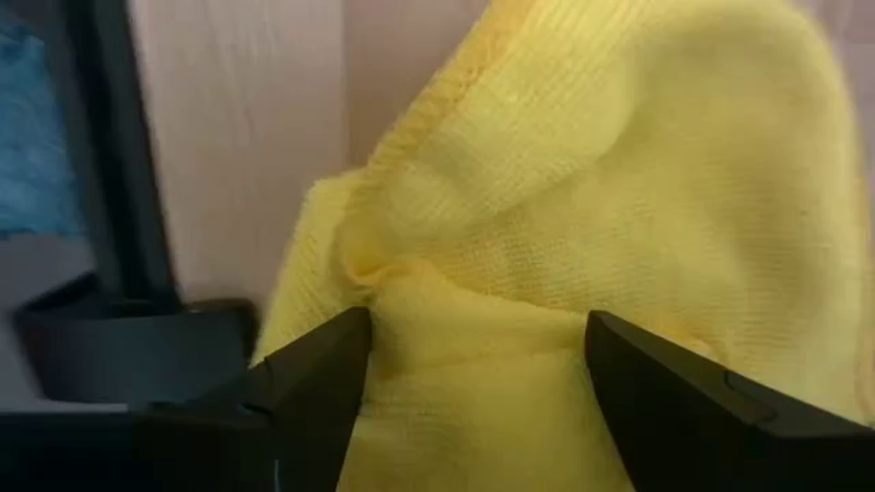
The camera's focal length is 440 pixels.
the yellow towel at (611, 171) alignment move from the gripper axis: Right by 2.9 centimetres and up by 3.6 centimetres
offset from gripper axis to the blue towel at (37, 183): Left by 10.9 centimetres and up by 3.3 centimetres
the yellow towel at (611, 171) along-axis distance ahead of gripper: 0.8 centimetres
